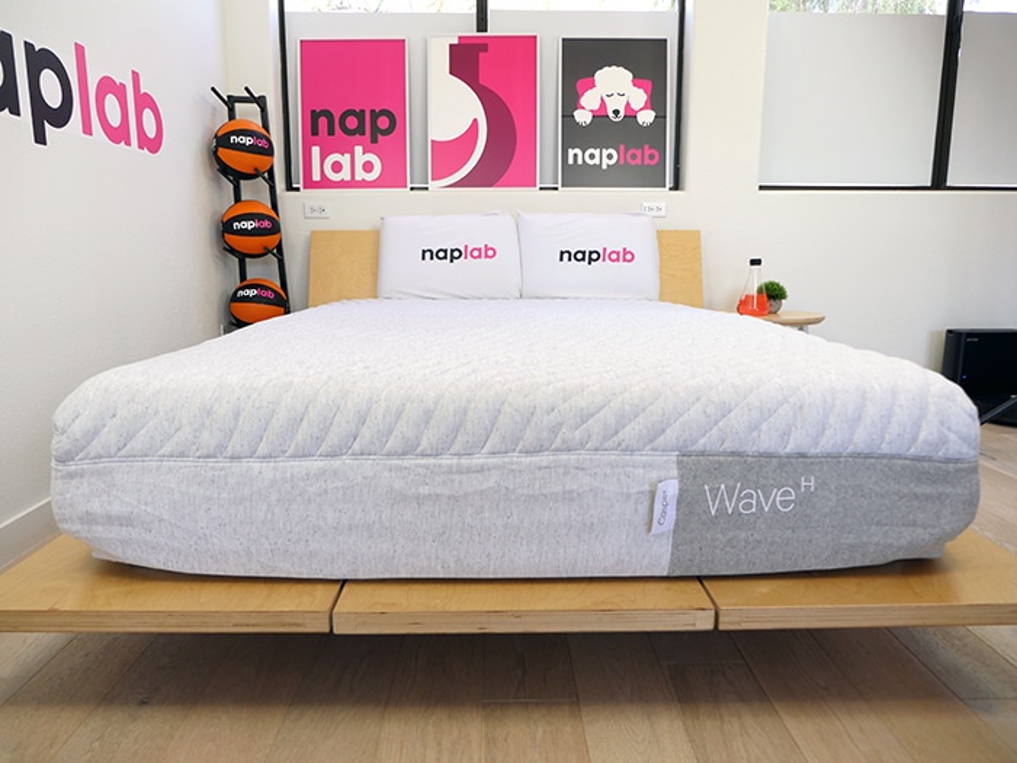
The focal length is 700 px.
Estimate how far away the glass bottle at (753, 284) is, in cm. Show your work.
Opposite edges: (760, 257), (751, 317)
Actual span ≈ 25.0 cm
Apparent span = √((760 − 751)² + (317 − 257)²) = 61 px
Distance = focal length × actual span ÷ apparent span = 700 × 25.0 ÷ 61 = 286.9 cm
